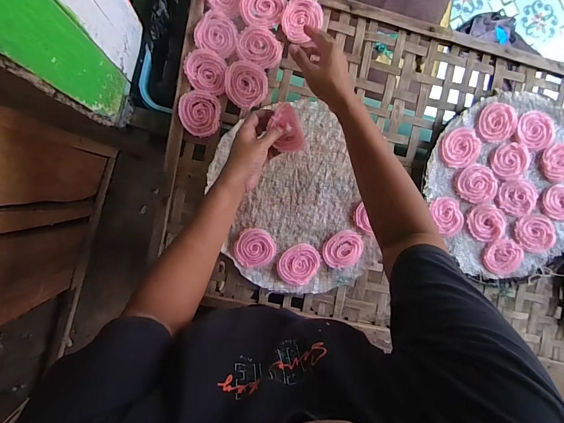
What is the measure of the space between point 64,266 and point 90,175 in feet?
1.106

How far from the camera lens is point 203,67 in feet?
2.010

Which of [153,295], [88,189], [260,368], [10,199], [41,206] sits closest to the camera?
[260,368]

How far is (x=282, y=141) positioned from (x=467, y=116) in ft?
1.268

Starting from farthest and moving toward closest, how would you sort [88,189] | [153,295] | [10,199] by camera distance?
[88,189] > [10,199] > [153,295]

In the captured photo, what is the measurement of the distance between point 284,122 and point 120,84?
297mm

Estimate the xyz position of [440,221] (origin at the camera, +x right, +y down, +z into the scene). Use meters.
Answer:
(0.314, 0.021, 0.678)

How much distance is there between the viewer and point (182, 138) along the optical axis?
627 millimetres

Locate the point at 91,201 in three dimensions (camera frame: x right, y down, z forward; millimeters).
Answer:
(-735, -40, 1320)

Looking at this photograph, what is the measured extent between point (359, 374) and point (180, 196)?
465 mm

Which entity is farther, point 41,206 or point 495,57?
point 41,206

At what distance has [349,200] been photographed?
26.62 inches

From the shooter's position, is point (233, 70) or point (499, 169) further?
point (499, 169)

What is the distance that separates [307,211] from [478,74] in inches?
17.06

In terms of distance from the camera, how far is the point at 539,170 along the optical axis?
700 millimetres

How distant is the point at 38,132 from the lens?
82.8cm

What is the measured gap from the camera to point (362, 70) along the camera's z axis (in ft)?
2.169

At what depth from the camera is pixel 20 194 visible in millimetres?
837

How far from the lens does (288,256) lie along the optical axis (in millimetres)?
665

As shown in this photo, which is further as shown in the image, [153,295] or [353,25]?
[353,25]

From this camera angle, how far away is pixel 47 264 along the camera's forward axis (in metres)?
1.090

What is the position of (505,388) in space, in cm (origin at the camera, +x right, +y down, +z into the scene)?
(15.1, 11.9, 23.1)

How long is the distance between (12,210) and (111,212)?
59.2cm
